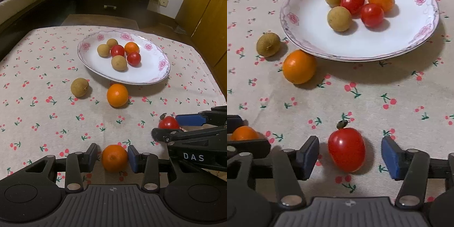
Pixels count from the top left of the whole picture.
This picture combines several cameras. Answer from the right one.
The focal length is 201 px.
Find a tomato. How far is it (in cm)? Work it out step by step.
Pixel: (346, 149)
Endpoints: (331, 134), (363, 163)
Apparent size = sqrt((363 - 331)**2 + (163 - 134)**2) = 43 px
Physical size ~ 3.1 cm
Distance = focal length * physical size / apparent size = 201 * 3.1 / 43 = 14.5 cm
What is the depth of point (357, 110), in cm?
19.1
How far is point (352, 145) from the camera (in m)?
0.134
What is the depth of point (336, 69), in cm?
21.5
